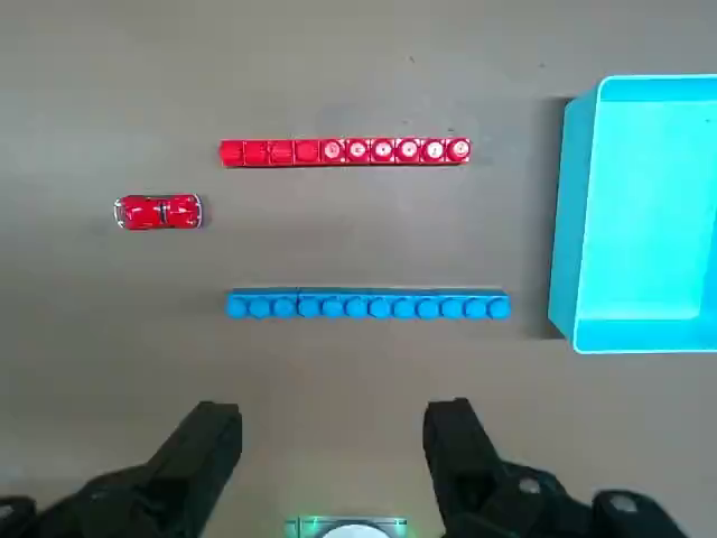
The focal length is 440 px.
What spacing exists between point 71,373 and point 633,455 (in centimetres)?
87.3

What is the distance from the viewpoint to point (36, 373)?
64.6 centimetres

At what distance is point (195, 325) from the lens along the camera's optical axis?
0.63 meters

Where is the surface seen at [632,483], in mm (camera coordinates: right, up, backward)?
(430, -334, -682)

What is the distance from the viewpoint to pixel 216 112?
0.56 metres

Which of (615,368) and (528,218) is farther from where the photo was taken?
(615,368)

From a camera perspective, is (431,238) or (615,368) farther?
(615,368)

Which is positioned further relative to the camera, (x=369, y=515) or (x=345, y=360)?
(x=369, y=515)

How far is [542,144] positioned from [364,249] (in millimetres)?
275

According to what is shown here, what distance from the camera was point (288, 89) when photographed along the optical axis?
0.56 meters

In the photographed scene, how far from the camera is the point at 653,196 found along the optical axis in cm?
58.2

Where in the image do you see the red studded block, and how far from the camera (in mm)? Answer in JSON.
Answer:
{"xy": [345, 151], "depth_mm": 528}

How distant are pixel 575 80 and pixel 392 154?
260 mm

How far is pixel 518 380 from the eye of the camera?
0.65 meters

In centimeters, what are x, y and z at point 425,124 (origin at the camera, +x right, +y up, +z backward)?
(8.3, 19.5, -56.6)

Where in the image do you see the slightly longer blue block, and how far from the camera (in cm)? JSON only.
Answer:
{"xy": [369, 306], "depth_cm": 57.1}

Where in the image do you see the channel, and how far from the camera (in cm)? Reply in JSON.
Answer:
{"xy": [359, 224], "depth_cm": 59.6}

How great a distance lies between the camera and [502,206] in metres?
0.59

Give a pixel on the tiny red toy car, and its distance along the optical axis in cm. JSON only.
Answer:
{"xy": [158, 214], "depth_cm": 56.2}

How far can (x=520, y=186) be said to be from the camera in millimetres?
583

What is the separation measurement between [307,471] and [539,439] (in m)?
0.36
